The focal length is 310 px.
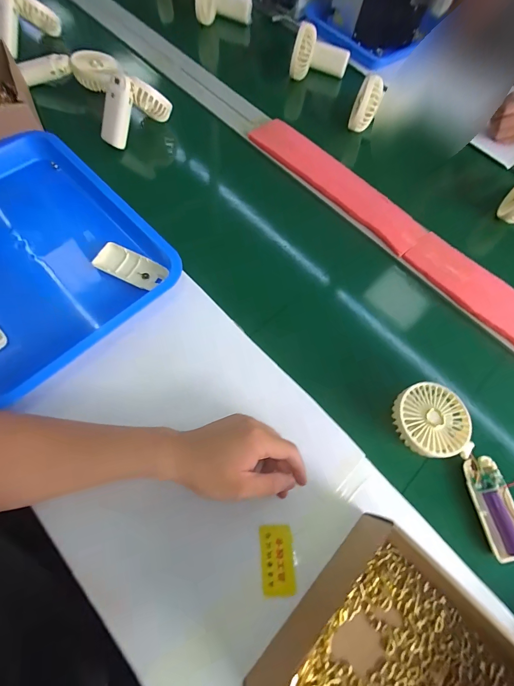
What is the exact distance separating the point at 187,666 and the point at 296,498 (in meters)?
0.19

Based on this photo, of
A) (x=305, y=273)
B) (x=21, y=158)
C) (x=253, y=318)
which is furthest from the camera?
(x=253, y=318)

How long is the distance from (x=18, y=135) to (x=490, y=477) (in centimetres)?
82.8

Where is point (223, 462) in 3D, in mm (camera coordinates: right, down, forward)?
(-32, 115, 296)

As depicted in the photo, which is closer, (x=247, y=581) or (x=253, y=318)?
(x=247, y=581)

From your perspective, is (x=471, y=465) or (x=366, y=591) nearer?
(x=366, y=591)

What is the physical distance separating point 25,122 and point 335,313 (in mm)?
1340

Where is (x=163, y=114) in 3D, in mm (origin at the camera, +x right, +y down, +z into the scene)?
(-172, -419, 564)

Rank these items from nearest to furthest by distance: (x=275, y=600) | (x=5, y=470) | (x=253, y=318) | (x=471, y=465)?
(x=5, y=470) → (x=275, y=600) → (x=471, y=465) → (x=253, y=318)

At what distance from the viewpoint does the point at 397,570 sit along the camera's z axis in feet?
1.08

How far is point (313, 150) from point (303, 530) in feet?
2.01

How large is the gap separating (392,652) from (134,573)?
0.28m

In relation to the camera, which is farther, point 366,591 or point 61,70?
point 61,70

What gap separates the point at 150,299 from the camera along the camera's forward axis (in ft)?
1.33

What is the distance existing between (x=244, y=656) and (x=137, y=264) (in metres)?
0.47

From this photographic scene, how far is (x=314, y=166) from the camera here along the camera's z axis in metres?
0.57

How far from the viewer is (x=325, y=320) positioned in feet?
5.30

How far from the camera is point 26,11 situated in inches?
25.41

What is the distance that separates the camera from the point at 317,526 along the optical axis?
351 mm

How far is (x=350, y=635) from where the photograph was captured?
1.005 ft

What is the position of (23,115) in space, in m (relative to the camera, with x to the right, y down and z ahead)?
(-0.361, -0.352, 0.476)

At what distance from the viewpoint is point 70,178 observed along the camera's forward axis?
51.0 cm

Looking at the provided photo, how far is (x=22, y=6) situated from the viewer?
25.17 inches
